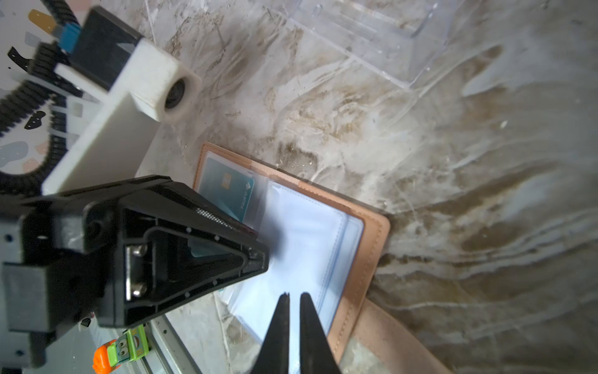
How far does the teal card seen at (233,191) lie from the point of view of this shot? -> Close to 15.8 cm.
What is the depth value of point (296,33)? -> About 14.6 cm from the camera.
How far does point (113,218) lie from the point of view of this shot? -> Somewhere near 9.9 cm.
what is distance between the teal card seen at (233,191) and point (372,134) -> Estimated: 10.4 cm.
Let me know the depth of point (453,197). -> 9.4 cm or so.
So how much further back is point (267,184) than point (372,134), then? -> 3.2 cm behind.
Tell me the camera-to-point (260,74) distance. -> About 16.1 cm.
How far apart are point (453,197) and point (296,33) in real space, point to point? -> Around 13.5 cm, point to point.
